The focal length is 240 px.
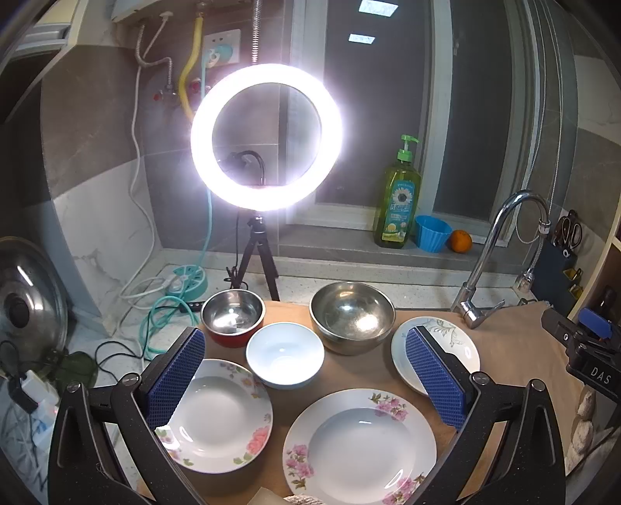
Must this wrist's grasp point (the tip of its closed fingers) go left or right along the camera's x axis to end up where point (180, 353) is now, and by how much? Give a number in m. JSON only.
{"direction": "left", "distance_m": 0.051}

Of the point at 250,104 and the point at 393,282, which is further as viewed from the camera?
the point at 393,282

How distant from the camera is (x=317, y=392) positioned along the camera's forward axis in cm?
32.0

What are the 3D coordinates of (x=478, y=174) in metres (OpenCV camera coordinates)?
(0.541, -0.264, 0.575)

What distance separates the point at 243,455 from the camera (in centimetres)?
21.2

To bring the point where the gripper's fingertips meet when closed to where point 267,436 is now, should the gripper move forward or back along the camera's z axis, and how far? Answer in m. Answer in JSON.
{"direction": "forward", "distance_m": 0.102}

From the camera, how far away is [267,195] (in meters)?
0.41

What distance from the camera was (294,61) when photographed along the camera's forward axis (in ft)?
1.42

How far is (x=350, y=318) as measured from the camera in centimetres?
42.0

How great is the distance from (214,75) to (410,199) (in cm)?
51.1

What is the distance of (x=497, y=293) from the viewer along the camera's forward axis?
566mm

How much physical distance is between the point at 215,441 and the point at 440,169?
30.80 inches

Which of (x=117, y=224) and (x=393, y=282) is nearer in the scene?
(x=117, y=224)

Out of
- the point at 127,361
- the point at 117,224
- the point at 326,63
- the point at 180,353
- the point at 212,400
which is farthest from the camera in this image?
the point at 326,63

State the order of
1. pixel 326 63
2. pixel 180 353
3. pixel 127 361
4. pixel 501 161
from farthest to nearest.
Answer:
pixel 501 161
pixel 326 63
pixel 127 361
pixel 180 353

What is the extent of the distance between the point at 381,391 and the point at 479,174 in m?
0.69

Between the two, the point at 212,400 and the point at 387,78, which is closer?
the point at 212,400

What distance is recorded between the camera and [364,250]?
1.903 ft

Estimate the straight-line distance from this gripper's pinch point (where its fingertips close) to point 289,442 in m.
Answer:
0.22

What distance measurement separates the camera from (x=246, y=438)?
0.24m

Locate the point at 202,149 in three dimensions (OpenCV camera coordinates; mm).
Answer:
(-162, -169, 320)

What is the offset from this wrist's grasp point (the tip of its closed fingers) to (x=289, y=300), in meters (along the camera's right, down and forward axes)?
(-0.039, 0.062, 0.414)

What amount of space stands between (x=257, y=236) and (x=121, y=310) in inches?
14.88

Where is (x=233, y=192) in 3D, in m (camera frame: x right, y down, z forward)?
(-0.122, -0.109, 0.375)

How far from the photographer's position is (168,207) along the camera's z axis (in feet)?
1.79

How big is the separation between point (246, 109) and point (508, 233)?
35.12 inches

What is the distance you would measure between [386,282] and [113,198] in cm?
70.7
